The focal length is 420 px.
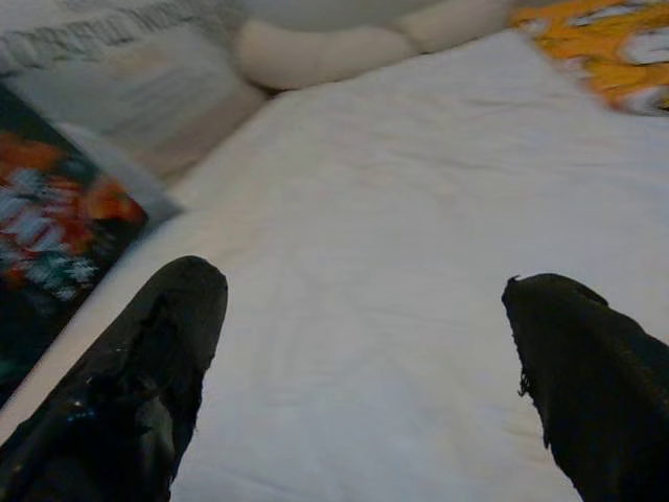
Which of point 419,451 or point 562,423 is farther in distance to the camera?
point 419,451

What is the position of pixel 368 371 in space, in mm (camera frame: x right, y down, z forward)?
(26, 96, 329)

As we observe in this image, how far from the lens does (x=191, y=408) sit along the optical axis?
78 mm

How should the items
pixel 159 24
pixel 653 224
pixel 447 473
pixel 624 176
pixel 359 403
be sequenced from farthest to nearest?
pixel 159 24, pixel 624 176, pixel 653 224, pixel 359 403, pixel 447 473

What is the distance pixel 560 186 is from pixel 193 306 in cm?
45.8

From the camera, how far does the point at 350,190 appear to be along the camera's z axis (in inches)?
23.11

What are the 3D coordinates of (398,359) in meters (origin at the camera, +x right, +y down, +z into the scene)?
(0.050, 0.086, 0.329)

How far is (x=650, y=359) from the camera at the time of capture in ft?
0.208

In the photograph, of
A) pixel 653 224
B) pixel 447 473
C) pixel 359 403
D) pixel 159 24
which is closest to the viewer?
pixel 447 473

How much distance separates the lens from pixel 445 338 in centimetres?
33.3

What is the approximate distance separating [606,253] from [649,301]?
0.195 ft

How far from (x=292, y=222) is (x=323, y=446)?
31.7cm

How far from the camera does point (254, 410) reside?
331mm

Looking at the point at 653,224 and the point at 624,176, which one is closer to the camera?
the point at 653,224

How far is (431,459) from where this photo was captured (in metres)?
0.270

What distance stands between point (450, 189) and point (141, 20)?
0.829m

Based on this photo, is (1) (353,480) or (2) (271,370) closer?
(1) (353,480)

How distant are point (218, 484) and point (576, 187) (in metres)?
0.430

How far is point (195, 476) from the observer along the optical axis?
312 mm

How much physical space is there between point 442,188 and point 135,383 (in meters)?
0.492

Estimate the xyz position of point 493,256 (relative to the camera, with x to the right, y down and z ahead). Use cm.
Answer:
(14.8, 0.8, 39.2)

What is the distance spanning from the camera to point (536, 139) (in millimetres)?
550

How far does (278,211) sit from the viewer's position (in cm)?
59.6
